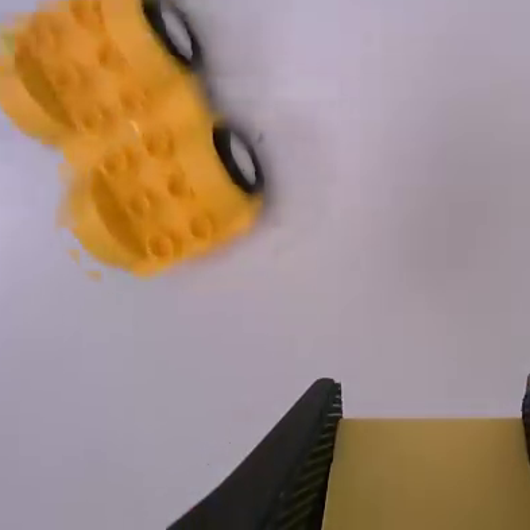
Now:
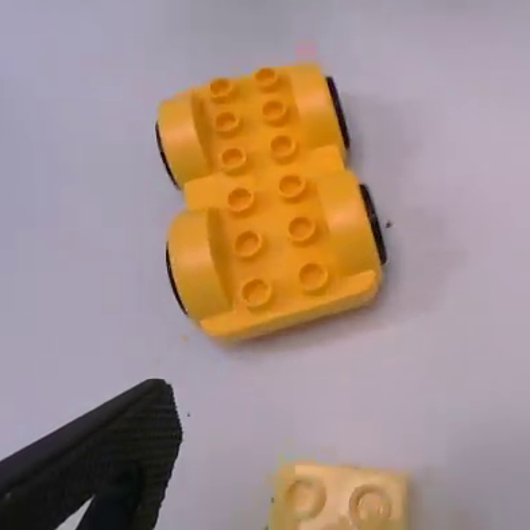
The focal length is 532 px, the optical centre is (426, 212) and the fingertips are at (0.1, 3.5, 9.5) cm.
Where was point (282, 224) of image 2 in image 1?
[161, 179]
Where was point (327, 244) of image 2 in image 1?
[203, 195]
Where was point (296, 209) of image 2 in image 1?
[167, 164]
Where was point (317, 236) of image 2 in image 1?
[192, 190]
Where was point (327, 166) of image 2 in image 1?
[181, 112]
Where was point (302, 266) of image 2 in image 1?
[189, 219]
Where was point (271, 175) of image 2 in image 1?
[134, 129]
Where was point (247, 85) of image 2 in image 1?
[68, 29]
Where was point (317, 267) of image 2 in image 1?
[202, 218]
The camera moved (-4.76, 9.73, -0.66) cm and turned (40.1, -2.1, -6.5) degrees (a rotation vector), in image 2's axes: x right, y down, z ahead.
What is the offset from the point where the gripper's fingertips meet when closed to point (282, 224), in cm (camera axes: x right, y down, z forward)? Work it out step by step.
Same point in image 1: (161, 179)
Lens distortion: small
Corrected for the turn = (161, 179) rotated by (-40.1, 2.1, 6.5) degrees = (114, 561)
Parallax in y = 561 − 224 = 337 px
Pixels from centre = 561 − 212 = 349 px
Depth = (focal length × move down − pixels from centre × move ahead) / parallax = (532 × 9.73 − 349 × (-0.66)) / 337 = (5176.36 − (-230.34)) / 337 = 5406.7 / 337 = 16.0 cm
Right of the camera = (x − centre x) × depth / focal length = (282 − 426) × 16.0 / 532 = -4.3 cm
Down from the camera = (y − centre y) × depth / focal length = (224 − 212) × 16.0 / 532 = 0.4 cm
From the fingertips = (right, down, depth) − fingertips = (-4.3, 0.4, 16.0) − (0.1, 3.5, 9.5) = (-4.4, -3.1, 6.5) cm
Would closing now pinch that exact spot? no
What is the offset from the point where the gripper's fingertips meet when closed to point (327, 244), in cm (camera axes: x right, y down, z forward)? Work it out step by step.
Same point in image 1: (203, 195)
Lens distortion: small
Corrected for the turn = (203, 195) rotated by (-40.1, 2.1, 6.5) degrees = (154, 592)
Parallax in y = 592 − 244 = 348 px
Pixels from centre = 592 − 212 = 380 px
Depth = (focal length × move down − pixels from centre × move ahead) / parallax = (532 × 9.73 − 380 × (-0.66)) / 348 = (5176.36 − (-250.8)) / 348 = 5427.16 / 348 = 15.6 cm
Right of the camera = (x − centre x) × depth / focal length = (327 − 426) × 15.6 / 532 = -2.9 cm
Down from the camera = (y − centre y) × depth / focal length = (244 − 212) × 15.6 / 532 = 0.9 cm
From the fingertips = (right, down, depth) − fingertips = (-2.9, 0.9, 15.6) − (0.1, 3.5, 9.5) = (-3.0, -2.6, 6.1) cm
Would closing now pinch that exact spot? no
